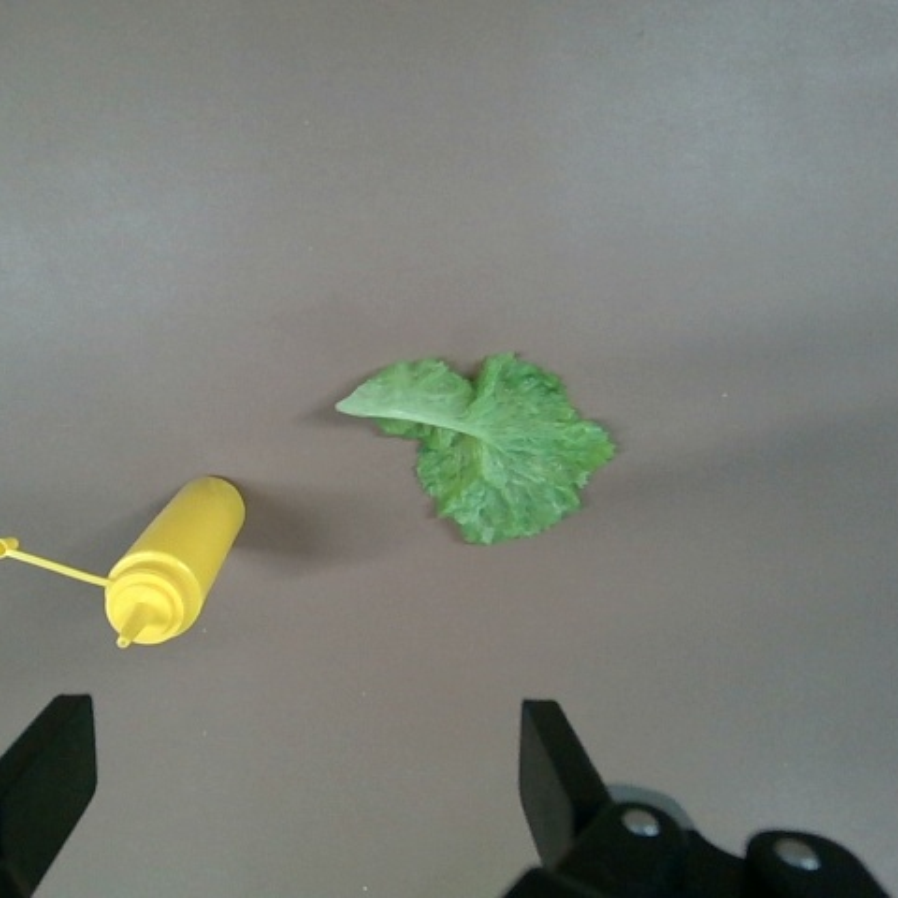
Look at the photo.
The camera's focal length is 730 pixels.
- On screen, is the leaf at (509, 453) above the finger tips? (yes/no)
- Yes.
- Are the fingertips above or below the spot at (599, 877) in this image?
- In the image, the fingertips are above the spot at (599, 877).
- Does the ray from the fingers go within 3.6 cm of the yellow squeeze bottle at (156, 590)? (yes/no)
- no
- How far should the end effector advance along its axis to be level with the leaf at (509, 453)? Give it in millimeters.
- Still 293 mm.
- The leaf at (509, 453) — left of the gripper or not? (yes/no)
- no
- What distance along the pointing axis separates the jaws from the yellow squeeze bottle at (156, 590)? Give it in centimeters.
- 17.7 cm or so.
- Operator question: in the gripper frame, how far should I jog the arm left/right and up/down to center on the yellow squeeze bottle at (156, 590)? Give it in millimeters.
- It's 85 mm to the left and 26 mm down in the gripper's frame.
